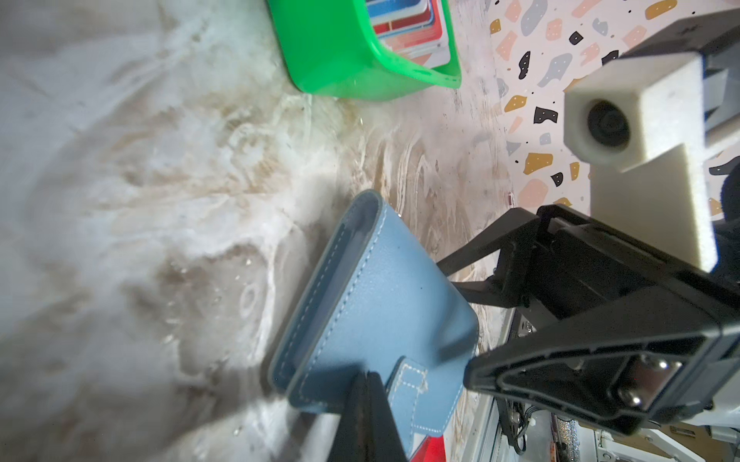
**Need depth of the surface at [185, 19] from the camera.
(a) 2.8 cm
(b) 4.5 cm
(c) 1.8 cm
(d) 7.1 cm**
(d)

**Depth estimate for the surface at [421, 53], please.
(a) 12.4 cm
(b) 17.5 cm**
(a)

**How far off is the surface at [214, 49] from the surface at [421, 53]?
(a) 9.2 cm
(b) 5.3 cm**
(a)

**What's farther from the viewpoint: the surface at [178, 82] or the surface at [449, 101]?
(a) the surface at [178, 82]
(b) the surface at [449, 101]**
(b)

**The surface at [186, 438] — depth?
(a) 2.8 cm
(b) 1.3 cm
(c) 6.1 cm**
(c)

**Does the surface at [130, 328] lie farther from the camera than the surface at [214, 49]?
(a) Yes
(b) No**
(b)

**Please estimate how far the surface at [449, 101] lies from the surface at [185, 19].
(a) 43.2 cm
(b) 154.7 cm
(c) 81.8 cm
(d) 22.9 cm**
(d)

